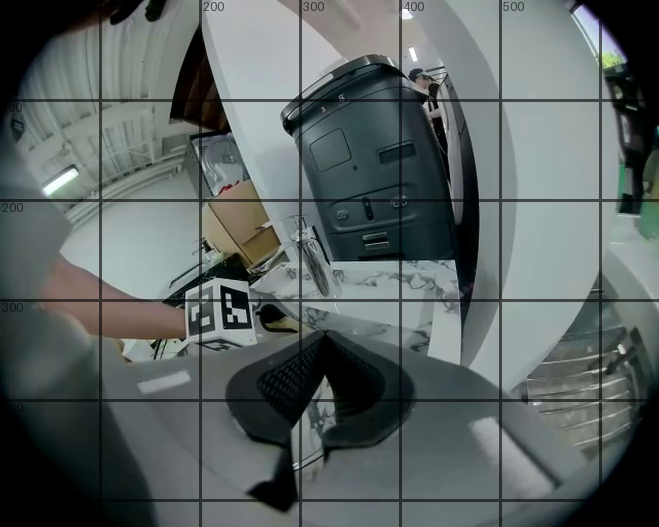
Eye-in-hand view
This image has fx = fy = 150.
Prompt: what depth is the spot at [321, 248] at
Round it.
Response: about 28 cm

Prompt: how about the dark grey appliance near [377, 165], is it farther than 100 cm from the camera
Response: nope

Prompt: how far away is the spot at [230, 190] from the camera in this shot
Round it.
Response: about 63 cm

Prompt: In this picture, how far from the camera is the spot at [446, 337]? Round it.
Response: about 12 cm

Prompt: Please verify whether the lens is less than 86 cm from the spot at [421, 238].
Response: yep

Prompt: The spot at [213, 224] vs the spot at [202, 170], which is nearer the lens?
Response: the spot at [213, 224]

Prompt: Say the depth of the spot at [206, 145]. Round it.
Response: about 105 cm

